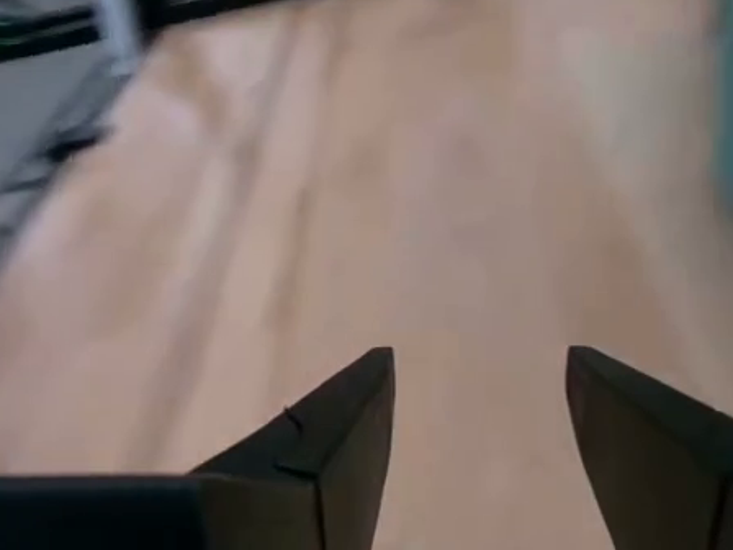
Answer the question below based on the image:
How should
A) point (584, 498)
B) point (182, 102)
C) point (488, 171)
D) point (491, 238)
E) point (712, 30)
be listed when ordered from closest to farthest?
point (584, 498), point (491, 238), point (488, 171), point (712, 30), point (182, 102)

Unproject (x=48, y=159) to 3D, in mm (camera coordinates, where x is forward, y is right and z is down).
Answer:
(493, -274, -100)

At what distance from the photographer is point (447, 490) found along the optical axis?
0.21 meters

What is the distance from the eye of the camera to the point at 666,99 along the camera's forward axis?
322 millimetres

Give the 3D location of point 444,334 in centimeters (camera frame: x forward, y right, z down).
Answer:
(25.4, 3.8, 2.9)

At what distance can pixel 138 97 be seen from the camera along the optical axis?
1.746ft

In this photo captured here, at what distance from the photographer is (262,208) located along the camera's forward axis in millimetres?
361

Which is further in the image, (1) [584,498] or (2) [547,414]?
(2) [547,414]

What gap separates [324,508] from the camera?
0.06 meters

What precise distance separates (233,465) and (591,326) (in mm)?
208

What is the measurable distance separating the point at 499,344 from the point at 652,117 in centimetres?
19.1

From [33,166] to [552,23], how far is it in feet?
1.50

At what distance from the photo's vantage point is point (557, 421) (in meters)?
0.21

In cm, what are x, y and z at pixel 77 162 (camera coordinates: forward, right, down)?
(47.4, -24.1, -9.4)

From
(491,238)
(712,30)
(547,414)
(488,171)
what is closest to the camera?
(547,414)

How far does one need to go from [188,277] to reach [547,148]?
9.25 inches

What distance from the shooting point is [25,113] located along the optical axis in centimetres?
57.1

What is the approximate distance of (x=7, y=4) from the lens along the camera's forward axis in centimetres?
68.5

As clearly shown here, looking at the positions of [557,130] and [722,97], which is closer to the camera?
[722,97]

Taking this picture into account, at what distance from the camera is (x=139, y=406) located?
279 millimetres

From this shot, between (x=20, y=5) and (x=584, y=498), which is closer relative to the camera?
(x=584, y=498)

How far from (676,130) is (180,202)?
0.33 m

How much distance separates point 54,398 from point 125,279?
8.3cm
